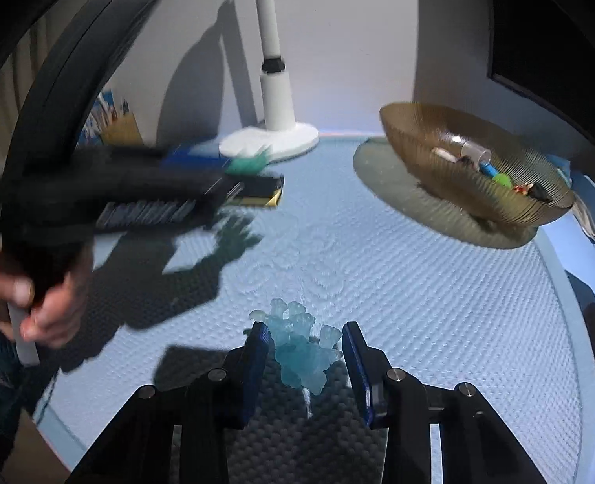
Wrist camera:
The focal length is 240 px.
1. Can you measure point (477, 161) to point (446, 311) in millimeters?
253 millimeters
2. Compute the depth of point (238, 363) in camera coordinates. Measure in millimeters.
79 millimeters
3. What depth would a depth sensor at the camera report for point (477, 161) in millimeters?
261 millimeters
